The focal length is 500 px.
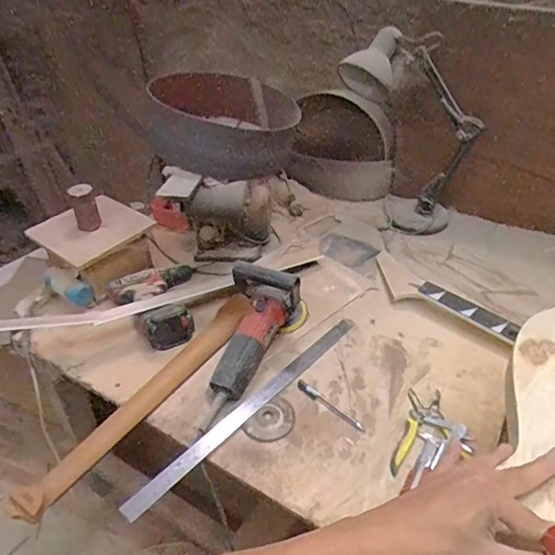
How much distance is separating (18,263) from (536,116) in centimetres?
148.7

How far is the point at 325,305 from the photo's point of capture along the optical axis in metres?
1.024

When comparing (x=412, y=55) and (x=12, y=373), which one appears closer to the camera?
(x=412, y=55)

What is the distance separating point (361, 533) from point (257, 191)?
86.8 cm

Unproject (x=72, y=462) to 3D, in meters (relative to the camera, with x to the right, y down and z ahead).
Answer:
(-0.305, 0.276, 0.746)

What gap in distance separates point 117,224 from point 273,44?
2.334 feet

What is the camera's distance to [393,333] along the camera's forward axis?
3.159 feet

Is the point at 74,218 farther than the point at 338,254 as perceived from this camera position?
No

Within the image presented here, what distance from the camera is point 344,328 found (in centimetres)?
97.6

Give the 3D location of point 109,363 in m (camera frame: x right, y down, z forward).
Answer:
(-0.316, 0.160, 0.939)

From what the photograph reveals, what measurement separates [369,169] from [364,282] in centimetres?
38.7

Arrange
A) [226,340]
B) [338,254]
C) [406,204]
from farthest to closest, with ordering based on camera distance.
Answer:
[406,204]
[338,254]
[226,340]

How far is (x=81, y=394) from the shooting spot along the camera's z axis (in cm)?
121.5

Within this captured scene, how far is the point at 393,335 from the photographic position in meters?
0.961

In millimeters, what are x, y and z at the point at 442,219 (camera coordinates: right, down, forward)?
(406, -144, 1235)

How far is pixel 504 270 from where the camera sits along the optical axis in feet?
3.569

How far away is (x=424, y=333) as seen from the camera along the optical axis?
0.954 meters

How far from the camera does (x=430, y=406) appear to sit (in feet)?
2.709

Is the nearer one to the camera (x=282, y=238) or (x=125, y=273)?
(x=125, y=273)

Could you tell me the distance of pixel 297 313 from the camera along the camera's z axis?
38.30 inches

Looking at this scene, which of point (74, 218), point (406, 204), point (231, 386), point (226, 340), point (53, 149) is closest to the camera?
point (231, 386)

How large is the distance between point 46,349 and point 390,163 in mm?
923

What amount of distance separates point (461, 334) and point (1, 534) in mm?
1356
